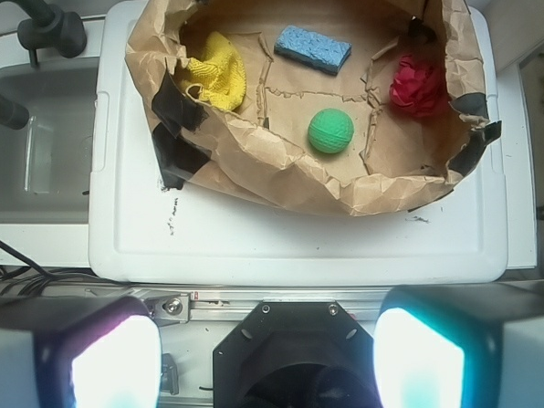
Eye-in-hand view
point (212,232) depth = 27 centimeters
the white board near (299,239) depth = 27 centimeters
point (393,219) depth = 27 centimeters
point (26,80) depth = 29 centimeters
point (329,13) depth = 29 centimeters
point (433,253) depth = 27 centimeters
